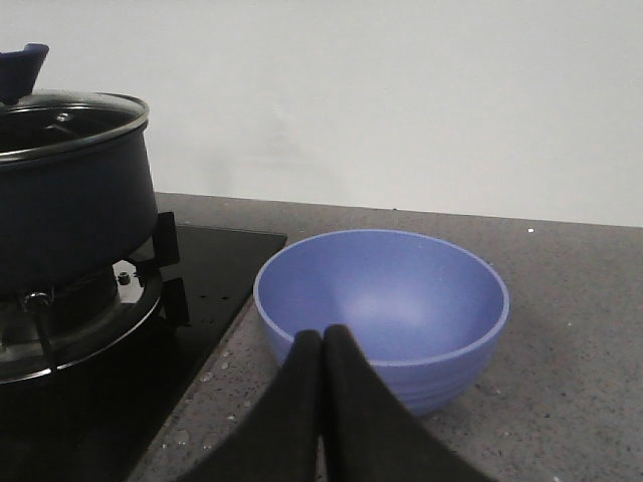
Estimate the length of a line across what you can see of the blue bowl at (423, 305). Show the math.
Real size ≈ 14.6 cm
Opposite edges: (265, 265), (492, 351)
Size in pixels = √((492 - 265)² + (351 - 265)²) = 243 px
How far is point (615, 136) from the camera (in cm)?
52.2
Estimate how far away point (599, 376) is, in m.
0.324
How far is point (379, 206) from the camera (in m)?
0.611
